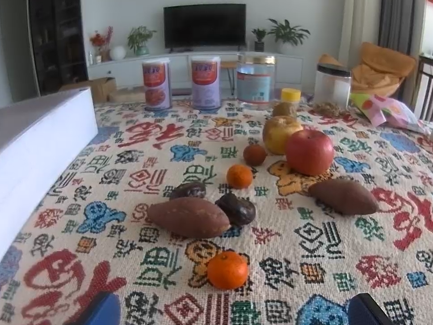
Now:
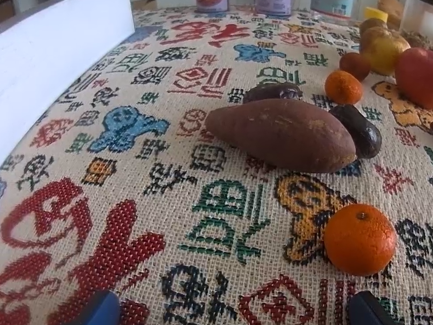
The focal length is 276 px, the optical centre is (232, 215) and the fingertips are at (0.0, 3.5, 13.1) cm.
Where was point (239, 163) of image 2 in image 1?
[166, 237]
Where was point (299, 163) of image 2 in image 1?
[196, 234]
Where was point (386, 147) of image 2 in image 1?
[264, 214]
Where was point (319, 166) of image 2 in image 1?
[208, 235]
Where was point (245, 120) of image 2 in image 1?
[165, 213]
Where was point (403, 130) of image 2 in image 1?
[282, 198]
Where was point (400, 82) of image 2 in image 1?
[288, 160]
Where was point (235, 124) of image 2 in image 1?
[160, 215]
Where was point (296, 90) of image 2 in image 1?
[199, 187]
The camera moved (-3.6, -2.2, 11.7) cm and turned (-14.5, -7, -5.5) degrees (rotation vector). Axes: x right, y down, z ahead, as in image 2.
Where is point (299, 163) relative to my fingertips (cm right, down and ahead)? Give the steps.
In image 1: (196, 234)
Lens distortion: small
Corrected for the turn = (196, 234) rotated by (14.5, 7, 5.5) degrees = (231, 162)
Parallax in x = 231 - 299 = -68 px
Pixels from centre = 231 - 232 = -1 px
Depth = (focal length * move right - pixels from centre * move ahead) / parallax = (276 * (-3.6) - (-1) * 11.7) / (-68) = (-993.6 - (-11.7)) / (-68) = -981.9 / (-68) = 14.4 cm
Right of the camera = (x - centre x) * depth / focal length = (299 - 232) * 14.4 / 276 = 3.5 cm
Down from the camera = (y - centre y) * depth / focal length = (163 - 215) * 14.4 / 276 = -2.7 cm
Offset = (right, down, depth) - fingertips = (3.5, -2.7, 14.4) - (0.0, 3.5, 13.1) = (3.5, -6.2, 1.3) cm
Between the fingers? no
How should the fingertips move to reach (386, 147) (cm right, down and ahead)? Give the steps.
In image 1: (264, 214)
Lens distortion: too large to triangulate
Depth by eye ~ 17.5 cm
Right of the camera ~ 11.3 cm
Down from the camera ~ -5.0 cm
Offset = (right, down, depth) - fingertips = (11.3, -5.0, 17.5) - (0.0, 3.5, 13.1) = (11.3, -8.5, 4.4) cm
Between the fingers? no
